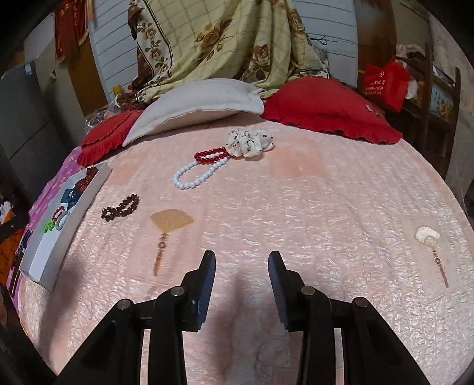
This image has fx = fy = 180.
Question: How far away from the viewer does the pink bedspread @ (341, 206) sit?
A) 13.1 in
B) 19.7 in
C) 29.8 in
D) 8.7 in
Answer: D

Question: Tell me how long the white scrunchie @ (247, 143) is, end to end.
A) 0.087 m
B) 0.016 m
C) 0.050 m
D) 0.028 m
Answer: A

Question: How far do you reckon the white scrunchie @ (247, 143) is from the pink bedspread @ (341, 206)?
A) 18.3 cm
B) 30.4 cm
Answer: A

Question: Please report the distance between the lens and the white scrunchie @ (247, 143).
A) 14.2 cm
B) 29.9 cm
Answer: B

